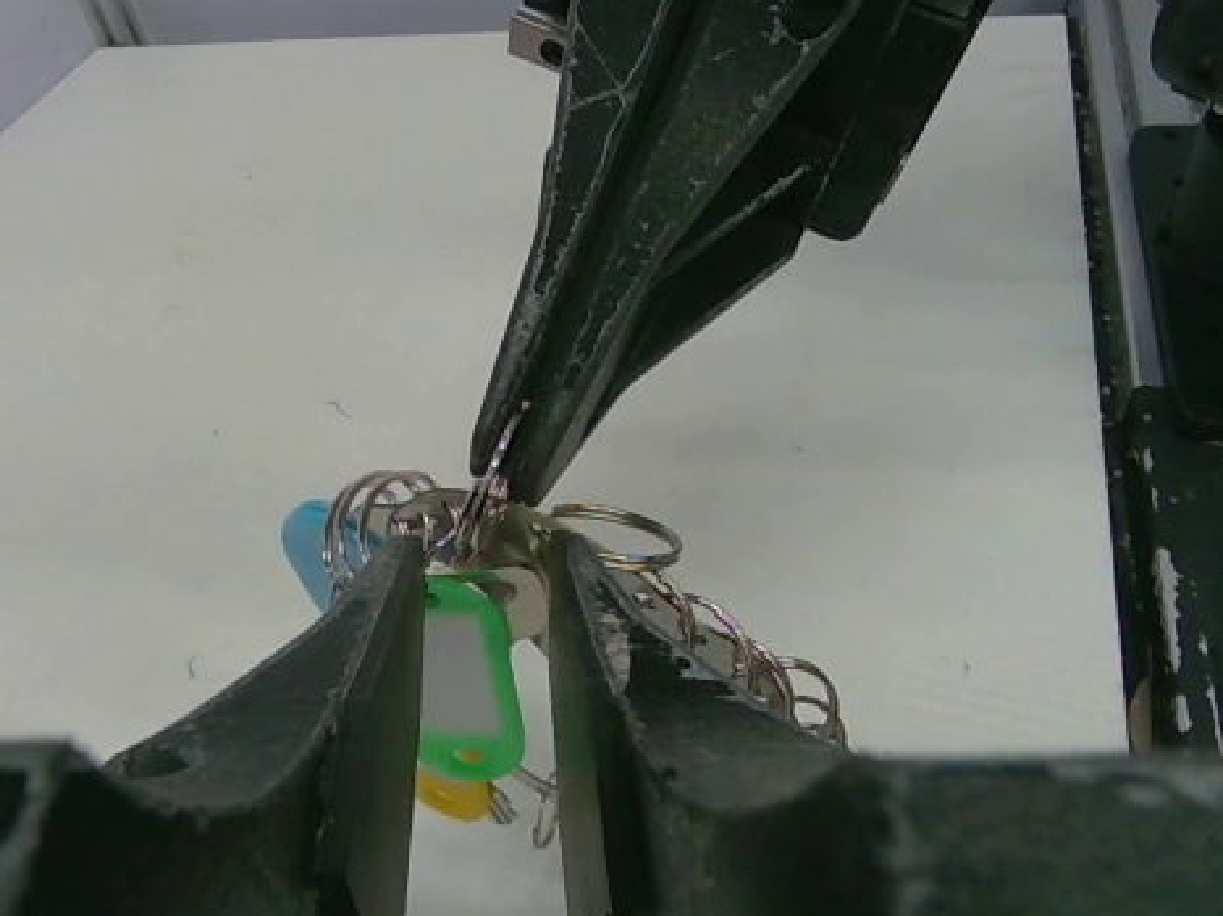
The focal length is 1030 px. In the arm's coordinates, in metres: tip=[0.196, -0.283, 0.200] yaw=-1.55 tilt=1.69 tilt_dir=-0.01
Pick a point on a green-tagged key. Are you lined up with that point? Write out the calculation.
Green-tagged key: pixel (476, 675)
Where the gripper would land if lowered vertically: (507, 623)
Offset right in the image: about -0.009 m
Offset up in the image: about 0.001 m
Image right, in the arm's axes = (cos(yaw), sin(yaw)) = (cos(-1.55), sin(-1.55)) = (0.021, -1.000)
Image up, in the arm's axes = (-sin(yaw), cos(yaw)) = (1.000, 0.021)
Move = offset right * image right + offset up * image up = -0.009 * (0.021, -1.000) + 0.001 * (1.000, 0.021) = (0.001, 0.009) m
New position = tip + move = (0.196, -0.283) + (0.001, 0.009) = (0.197, -0.274) m
Distance to move = sqrt(0.001^2 + 0.009^2) = 0.009 m
Lined up (within 0.02 m)? 0.009 < 0.02, so yes
